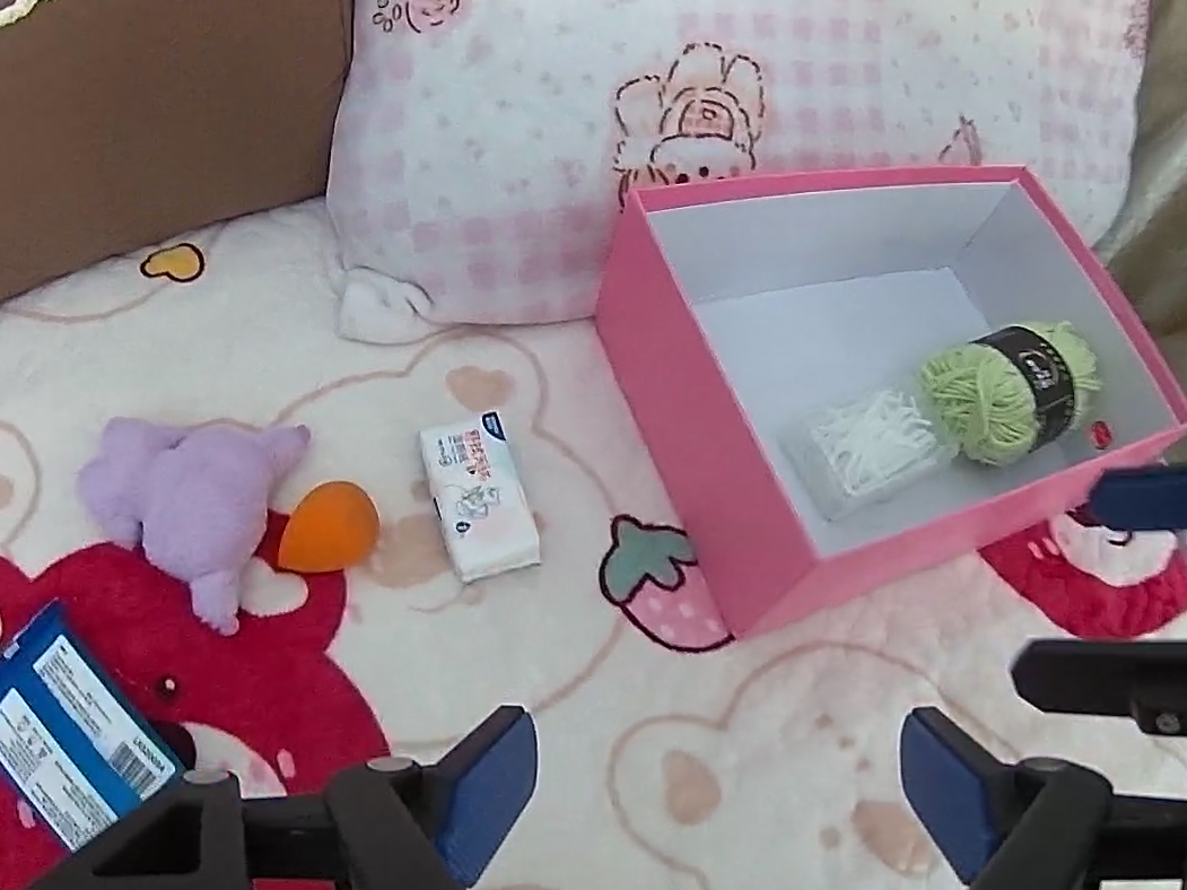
The lilac plush toy at pixel <195, 497> reaches the orange egg-shaped sponge at pixel <331, 528> after moving, by the camera's directions, 6.1 cm to the right, 1.4 cm down and 2.7 cm forward.
The way the orange egg-shaped sponge must go, vertically in the frame, to land at the blue rectangular packet at pixel <66, 729> is down.
Compared with the open pink cardboard box at pixel <670, 418>, the orange egg-shaped sponge sits to the left in the photo.
To reach the open pink cardboard box at pixel <670, 418>, the small white tissue packet at pixel <480, 505> would have to move horizontally in the image, toward the right.
If the orange egg-shaped sponge were picked up and set down at the blue rectangular packet at pixel <66, 729>, it would have traveled across the image to the left.
Left/right direction to push the orange egg-shaped sponge to the pink checked pillow at pixel <704, 0>: right.
